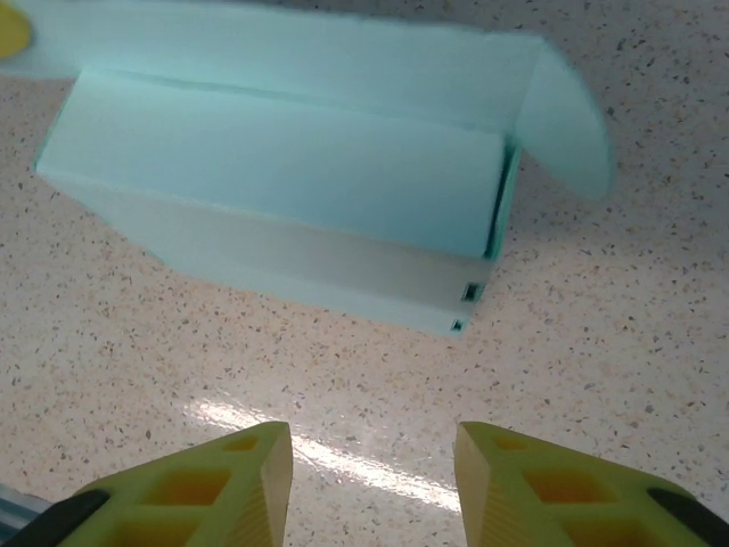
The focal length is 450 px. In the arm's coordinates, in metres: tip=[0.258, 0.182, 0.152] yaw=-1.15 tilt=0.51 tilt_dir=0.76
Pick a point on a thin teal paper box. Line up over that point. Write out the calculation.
Thin teal paper box: at (317, 158)
Going straight down, the gripper lands at: (421, 349)
Gap right in the image ≈ -0.023 m
Gap up in the image ≈ 0.071 m
Image right, in the arm's axes = (cos(yaw), sin(yaw)) = (cos(-1.15), sin(-1.15)) = (0.408, -0.913)
Image up, in the arm's axes = (-sin(yaw), cos(yaw)) = (0.913, 0.408)
Move = gap right × image right + gap up × image up = -0.023 × (0.408, -0.913) + 0.071 × (0.913, 0.408) = (0.055, 0.050) m
Target = tip + move = (0.258, 0.182) + (0.055, 0.050) = (0.313, 0.232) m
Length of the move = √(0.055² + 0.050²) = 0.074 m
Already lined up (within 0.02 m)? 0.074 ≥ 0.02, so no
